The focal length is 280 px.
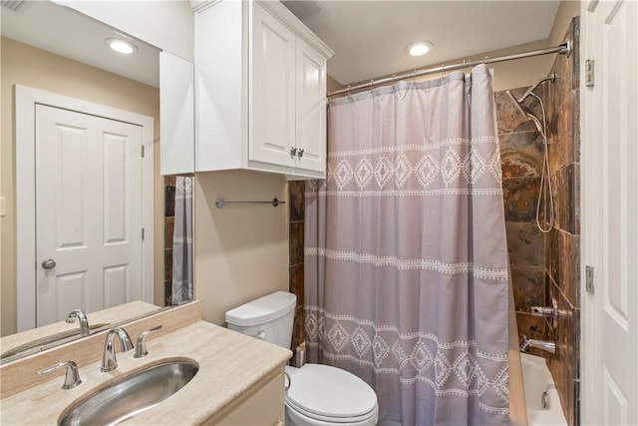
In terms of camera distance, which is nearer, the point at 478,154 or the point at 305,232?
the point at 478,154

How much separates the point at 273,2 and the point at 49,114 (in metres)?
1.01

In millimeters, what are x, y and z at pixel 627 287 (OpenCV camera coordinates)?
(932, 226, 851)

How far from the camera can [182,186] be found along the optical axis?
132cm

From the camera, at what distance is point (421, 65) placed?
2.24 m

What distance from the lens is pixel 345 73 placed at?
2.35 metres

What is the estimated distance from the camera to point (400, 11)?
5.18 feet

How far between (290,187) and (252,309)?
0.91 metres

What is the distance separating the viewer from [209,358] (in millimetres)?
1015

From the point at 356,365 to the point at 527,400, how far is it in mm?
1054

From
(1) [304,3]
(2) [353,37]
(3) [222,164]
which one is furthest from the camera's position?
(2) [353,37]

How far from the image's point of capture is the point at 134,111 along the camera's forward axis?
3.70ft

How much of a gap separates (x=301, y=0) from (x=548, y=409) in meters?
2.54

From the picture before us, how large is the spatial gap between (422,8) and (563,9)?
0.73 metres

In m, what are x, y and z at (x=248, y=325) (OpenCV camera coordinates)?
(-0.36, 0.58, 1.46)

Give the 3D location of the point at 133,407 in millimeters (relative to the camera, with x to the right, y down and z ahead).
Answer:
(-596, 624, 904)

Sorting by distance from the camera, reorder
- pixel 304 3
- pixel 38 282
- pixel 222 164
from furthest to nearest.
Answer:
pixel 304 3 > pixel 222 164 > pixel 38 282

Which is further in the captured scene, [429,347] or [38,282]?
[429,347]

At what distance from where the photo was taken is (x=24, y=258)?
87cm

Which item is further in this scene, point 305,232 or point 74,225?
point 305,232

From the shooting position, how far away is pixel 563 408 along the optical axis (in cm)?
144

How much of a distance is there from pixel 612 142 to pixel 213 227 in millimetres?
1669

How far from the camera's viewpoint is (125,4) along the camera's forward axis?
110 cm
